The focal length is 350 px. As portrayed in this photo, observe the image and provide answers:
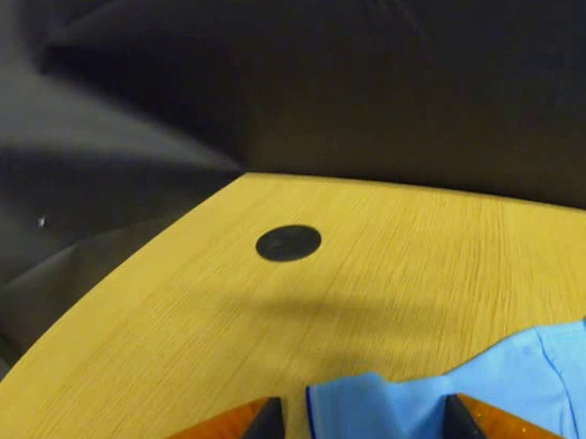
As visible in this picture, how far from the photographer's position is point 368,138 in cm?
27.5

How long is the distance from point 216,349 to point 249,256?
0.089m

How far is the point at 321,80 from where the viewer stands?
0.247 metres

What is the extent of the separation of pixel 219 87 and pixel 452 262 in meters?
0.254

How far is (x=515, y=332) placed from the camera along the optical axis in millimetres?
144

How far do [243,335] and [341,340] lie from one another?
0.055m

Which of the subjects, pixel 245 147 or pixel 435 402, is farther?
pixel 245 147

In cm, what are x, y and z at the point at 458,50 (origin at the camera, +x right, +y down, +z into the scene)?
(10.3, -13.6, 18.6)

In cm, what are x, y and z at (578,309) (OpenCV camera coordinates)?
(16.8, 5.8, 14.3)

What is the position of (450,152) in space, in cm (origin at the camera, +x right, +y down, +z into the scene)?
(12.5, -6.6, 25.2)

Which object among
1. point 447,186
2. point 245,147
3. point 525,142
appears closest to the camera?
point 525,142

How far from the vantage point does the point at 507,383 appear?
0.391 feet

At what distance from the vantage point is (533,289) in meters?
0.167

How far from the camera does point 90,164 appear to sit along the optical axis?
343 millimetres

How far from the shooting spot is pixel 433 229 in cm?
24.1

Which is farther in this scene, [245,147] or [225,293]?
[245,147]

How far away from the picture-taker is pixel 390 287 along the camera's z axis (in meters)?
0.193

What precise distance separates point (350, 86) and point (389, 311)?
0.188m

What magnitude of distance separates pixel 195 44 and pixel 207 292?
231 mm

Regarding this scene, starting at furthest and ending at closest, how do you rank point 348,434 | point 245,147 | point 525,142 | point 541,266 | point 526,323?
point 245,147 → point 525,142 → point 541,266 → point 526,323 → point 348,434

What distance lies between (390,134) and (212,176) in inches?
8.03

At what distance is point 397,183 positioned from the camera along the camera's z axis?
30.7cm

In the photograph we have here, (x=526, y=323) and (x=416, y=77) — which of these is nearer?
(x=526, y=323)
